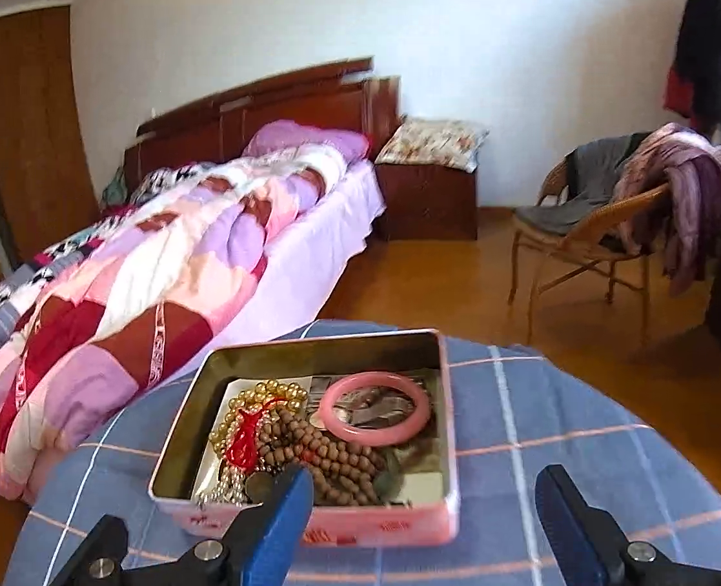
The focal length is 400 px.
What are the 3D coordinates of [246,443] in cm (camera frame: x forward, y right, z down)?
(24.5, -7.9, 9.7)

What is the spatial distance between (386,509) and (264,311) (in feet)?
2.804

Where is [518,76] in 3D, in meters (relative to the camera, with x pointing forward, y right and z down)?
(1.874, 0.810, -1.265)

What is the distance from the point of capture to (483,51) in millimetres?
1862

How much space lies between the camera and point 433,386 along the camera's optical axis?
0.971ft

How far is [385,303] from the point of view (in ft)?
5.407

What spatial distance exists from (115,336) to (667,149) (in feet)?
4.132

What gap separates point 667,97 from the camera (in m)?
1.437

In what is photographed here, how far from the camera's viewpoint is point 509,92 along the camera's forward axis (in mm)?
1932

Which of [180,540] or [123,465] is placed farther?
[123,465]

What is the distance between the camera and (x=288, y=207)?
1.227 metres

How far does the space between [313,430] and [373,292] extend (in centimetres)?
150.7

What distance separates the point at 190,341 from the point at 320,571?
1.862ft

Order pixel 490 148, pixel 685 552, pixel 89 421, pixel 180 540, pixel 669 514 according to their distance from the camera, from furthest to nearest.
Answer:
pixel 490 148 → pixel 89 421 → pixel 180 540 → pixel 669 514 → pixel 685 552

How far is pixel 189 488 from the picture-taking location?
250 mm

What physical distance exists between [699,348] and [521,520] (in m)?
1.440

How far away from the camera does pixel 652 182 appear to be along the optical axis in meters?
0.771

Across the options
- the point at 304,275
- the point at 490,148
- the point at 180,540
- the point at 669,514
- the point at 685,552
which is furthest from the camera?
the point at 490,148

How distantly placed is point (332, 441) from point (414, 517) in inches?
2.97

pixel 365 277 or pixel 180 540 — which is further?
pixel 365 277

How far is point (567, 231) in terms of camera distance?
1046 millimetres

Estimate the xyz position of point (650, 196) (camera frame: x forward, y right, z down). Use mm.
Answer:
(747, 669, -268)

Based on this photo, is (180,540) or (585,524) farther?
(180,540)
